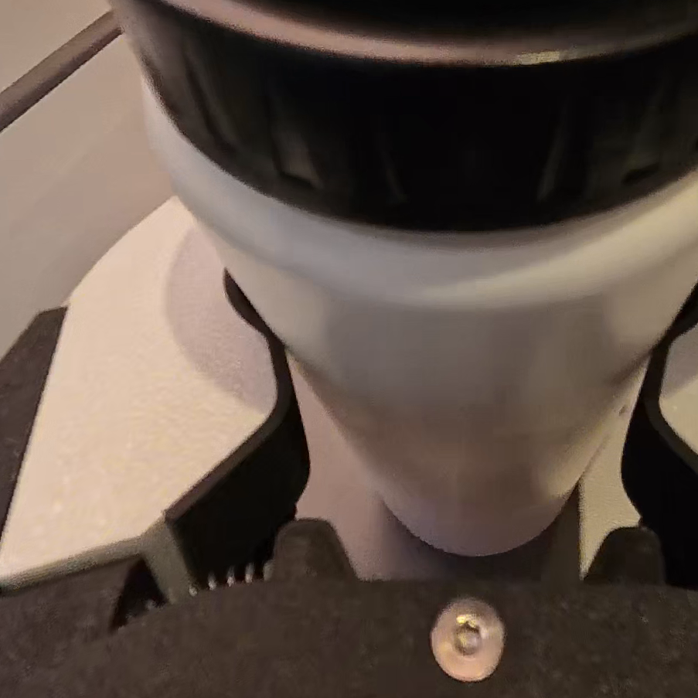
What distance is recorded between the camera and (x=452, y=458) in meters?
0.096

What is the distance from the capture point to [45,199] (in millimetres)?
313

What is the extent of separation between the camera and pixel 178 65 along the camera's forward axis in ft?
0.146

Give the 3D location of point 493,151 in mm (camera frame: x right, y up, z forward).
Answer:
(10, 13, 39)

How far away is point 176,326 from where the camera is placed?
0.298 ft

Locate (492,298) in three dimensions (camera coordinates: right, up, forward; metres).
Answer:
(0.012, 0.005, 0.052)

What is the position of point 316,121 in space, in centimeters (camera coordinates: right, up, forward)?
(-0.2, 1.6, 4.1)

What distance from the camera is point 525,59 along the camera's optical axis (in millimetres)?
33

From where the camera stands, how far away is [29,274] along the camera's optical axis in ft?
0.968

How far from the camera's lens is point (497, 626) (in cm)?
5.6

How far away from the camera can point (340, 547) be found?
0.217ft

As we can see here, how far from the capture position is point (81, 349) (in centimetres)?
9.0
